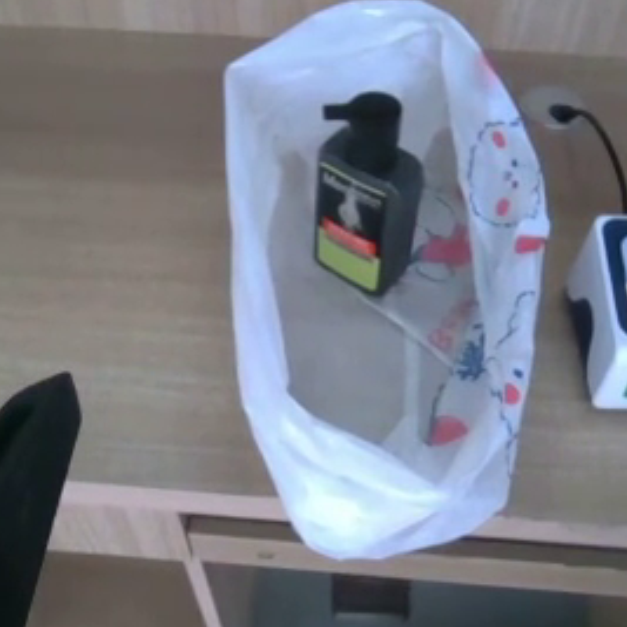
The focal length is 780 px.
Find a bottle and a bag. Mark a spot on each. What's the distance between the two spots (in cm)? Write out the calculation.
Bottle: pixel (365, 170), depth ≈ 44.8 cm
Bag: pixel (381, 379), depth ≈ 48.5 cm
Difference in the image plane ≈ 11.9 cm
Depth difference = 48.5 - 44.8 = 3.7 cm
Distance = √(difference in the image plane² + depth difference²) = √(11.9² + 3.7²) = 12.5 cm
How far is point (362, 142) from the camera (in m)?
0.44
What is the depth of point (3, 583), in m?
0.10
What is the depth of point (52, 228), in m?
0.55
